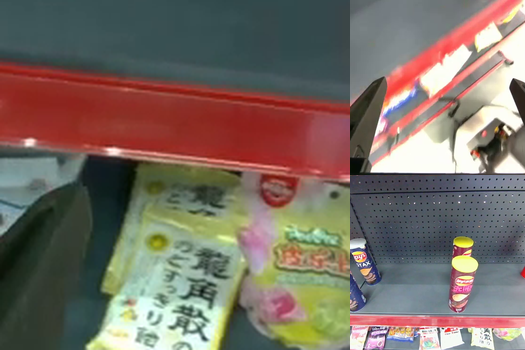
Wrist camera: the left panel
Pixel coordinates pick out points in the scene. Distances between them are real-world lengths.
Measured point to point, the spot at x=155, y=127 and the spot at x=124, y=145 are 1.8 centimetres apart.
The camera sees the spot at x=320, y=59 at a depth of 30.7 centimetres.
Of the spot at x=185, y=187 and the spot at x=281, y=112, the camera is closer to the spot at x=281, y=112.
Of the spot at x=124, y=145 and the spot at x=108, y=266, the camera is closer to the spot at x=124, y=145.
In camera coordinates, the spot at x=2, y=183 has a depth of 73.2 centimetres.
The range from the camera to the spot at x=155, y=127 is 31.2 centimetres.
